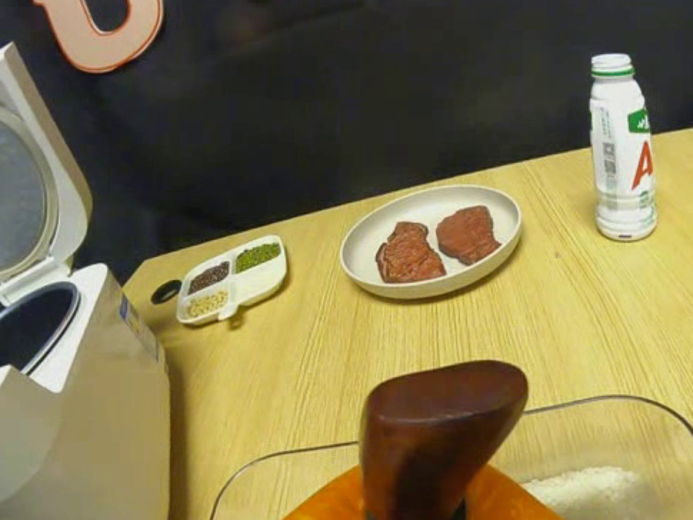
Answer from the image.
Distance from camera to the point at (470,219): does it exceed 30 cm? Yes
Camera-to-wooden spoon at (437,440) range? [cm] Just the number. 7.9
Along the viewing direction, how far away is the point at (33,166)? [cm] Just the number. 36.8
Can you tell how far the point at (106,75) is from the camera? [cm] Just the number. 76.0
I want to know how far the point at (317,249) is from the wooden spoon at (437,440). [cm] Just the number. 59.8
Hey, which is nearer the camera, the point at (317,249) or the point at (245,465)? point at (245,465)
